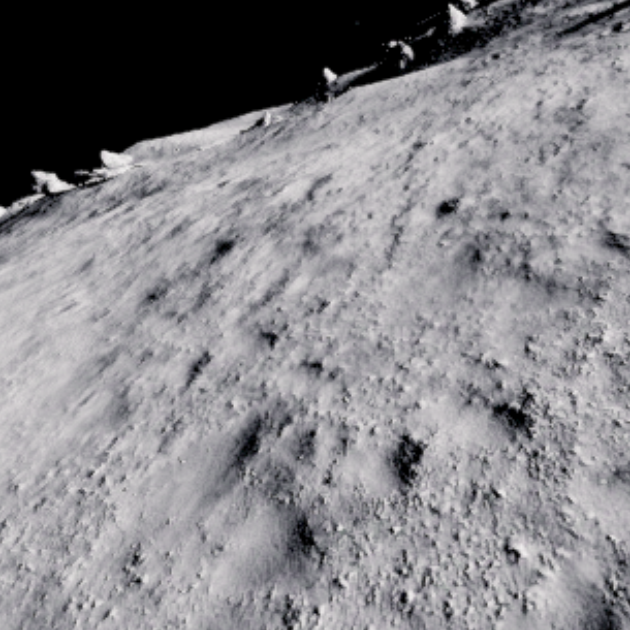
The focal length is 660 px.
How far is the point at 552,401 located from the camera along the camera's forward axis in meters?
6.22

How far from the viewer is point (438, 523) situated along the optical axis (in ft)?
18.2

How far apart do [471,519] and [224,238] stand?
10.7m

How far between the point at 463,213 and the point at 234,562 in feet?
22.8

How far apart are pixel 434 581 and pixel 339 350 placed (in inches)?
148

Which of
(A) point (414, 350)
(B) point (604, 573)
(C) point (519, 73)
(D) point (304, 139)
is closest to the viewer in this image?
(B) point (604, 573)

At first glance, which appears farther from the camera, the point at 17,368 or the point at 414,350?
the point at 17,368

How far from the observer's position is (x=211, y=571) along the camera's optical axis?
6116mm

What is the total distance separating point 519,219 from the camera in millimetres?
9846

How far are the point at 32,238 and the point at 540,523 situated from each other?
2935cm

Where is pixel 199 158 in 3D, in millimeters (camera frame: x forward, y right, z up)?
(37316, -6638, 9190)

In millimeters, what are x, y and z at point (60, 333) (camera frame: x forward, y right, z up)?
(12539, -4648, -240)

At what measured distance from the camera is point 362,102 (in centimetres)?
3212

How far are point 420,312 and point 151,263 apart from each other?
839 centimetres

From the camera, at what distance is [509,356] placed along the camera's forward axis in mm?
7061

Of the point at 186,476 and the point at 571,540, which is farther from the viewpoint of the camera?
the point at 186,476

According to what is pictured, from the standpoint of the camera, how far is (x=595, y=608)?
4.48 m

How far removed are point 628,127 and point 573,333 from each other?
256 inches

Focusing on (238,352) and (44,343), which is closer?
(238,352)

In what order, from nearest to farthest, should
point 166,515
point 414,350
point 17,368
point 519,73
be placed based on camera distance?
point 166,515, point 414,350, point 17,368, point 519,73

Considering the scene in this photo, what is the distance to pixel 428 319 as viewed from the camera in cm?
837

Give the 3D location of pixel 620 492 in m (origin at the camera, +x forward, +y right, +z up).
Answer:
(5.11, 2.28, -1.27)

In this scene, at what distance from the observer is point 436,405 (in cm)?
683
